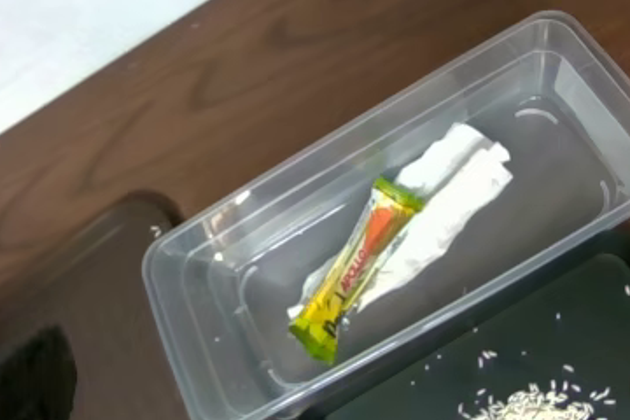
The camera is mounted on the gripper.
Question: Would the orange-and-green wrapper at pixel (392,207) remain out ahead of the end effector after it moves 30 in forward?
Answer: no

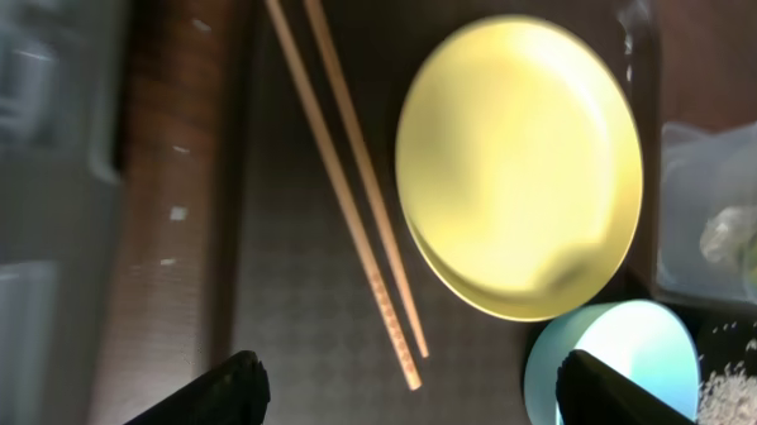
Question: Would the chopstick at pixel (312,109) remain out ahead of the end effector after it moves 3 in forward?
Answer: yes

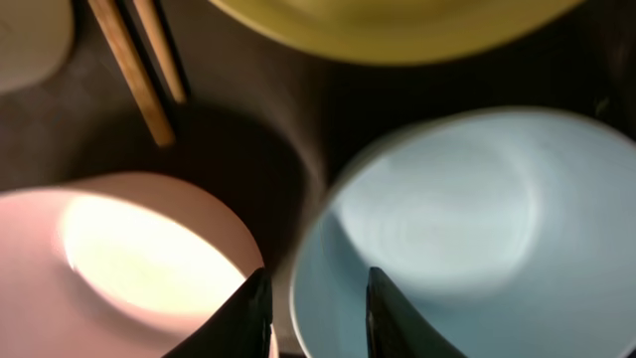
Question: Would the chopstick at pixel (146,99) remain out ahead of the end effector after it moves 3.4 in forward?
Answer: no

